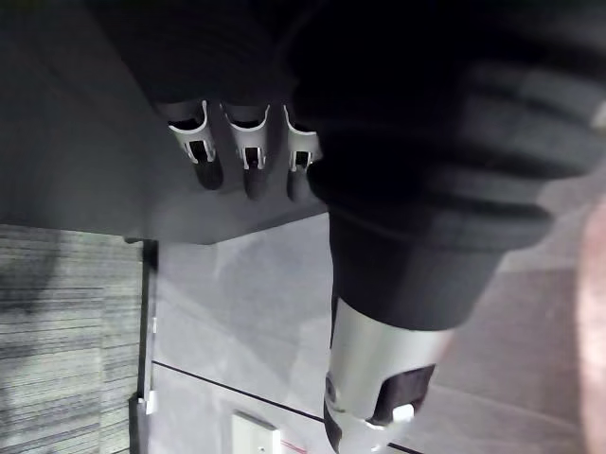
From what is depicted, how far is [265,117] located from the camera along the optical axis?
0.379 ft

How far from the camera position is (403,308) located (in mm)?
77

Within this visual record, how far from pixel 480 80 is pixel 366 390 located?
0.296 feet

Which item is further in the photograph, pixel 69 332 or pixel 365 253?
pixel 69 332

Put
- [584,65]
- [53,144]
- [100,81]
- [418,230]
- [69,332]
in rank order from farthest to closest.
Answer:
[69,332]
[53,144]
[100,81]
[418,230]
[584,65]

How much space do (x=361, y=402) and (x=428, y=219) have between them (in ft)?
0.234

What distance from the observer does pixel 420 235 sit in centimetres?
6.4

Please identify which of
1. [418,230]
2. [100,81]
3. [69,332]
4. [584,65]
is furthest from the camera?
[69,332]

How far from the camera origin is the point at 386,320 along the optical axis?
3.17 inches

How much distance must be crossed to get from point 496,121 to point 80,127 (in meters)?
0.172

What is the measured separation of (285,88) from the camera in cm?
7.9

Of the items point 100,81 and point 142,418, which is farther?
point 142,418

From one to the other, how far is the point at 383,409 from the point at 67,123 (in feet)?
0.597

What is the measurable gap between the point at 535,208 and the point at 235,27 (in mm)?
79

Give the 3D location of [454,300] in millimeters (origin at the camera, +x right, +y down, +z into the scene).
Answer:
(38, 17, 75)

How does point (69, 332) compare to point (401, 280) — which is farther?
point (69, 332)

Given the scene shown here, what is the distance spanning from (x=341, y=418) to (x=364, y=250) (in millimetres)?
75

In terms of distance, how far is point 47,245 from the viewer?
0.514m

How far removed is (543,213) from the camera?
2.79 inches

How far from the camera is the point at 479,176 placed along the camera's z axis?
5.8 cm

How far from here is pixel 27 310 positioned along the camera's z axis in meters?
0.482

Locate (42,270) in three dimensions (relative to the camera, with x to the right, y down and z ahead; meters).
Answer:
(-0.479, 0.063, 0.503)

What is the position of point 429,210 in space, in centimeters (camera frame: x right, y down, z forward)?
(2.5, -0.5, 6.1)
